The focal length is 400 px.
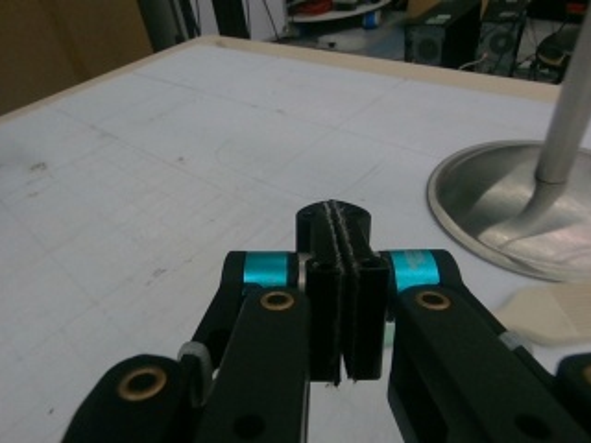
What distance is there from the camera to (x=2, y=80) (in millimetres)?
1560

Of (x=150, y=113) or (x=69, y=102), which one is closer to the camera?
(x=150, y=113)

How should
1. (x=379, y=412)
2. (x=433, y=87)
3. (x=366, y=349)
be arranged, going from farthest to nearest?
(x=433, y=87) → (x=379, y=412) → (x=366, y=349)

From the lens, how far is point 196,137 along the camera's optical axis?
0.403 meters

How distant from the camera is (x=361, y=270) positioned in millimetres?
76

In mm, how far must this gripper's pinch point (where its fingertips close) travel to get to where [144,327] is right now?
156

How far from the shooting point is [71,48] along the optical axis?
169.4 centimetres

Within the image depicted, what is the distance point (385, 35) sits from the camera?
252.9 centimetres

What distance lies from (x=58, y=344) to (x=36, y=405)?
35 millimetres

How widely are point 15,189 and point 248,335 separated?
1.328 feet

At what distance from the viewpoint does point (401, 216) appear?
270 millimetres

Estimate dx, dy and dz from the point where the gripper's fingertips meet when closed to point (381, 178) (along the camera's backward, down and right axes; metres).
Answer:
(-0.195, -0.041, 0.059)

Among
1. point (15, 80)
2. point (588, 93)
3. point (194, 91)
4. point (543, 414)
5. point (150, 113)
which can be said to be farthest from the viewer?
point (15, 80)

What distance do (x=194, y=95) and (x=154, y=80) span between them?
0.108 meters

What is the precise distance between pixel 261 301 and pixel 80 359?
19.5 cm

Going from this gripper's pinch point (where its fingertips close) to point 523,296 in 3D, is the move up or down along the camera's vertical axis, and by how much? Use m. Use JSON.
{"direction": "down", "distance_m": 0.030}

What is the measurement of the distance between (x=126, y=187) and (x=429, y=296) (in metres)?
0.326

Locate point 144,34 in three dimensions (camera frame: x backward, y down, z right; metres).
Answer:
(-1.917, -0.907, -0.728)

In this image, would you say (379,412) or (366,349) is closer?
(366,349)

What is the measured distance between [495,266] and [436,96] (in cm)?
22.9

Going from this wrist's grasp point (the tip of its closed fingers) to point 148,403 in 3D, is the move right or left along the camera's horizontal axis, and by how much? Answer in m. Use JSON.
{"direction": "left", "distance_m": 0.026}

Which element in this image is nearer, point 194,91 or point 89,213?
point 89,213

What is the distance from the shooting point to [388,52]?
2.310 metres

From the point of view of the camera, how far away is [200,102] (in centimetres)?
47.3

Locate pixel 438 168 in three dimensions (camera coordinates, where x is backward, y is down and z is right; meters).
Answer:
(-0.302, -0.039, 0.107)

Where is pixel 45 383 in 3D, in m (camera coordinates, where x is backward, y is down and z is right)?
(-0.206, 0.085, -0.131)

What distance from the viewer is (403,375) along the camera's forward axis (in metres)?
0.072
